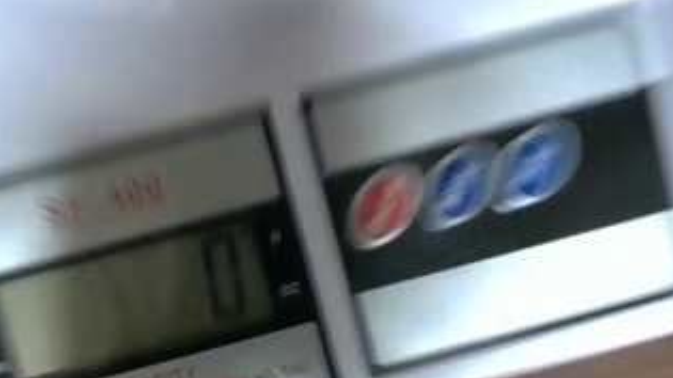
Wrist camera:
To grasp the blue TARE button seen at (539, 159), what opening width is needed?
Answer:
1.2 centimetres
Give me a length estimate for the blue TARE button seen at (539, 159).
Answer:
1.9 centimetres
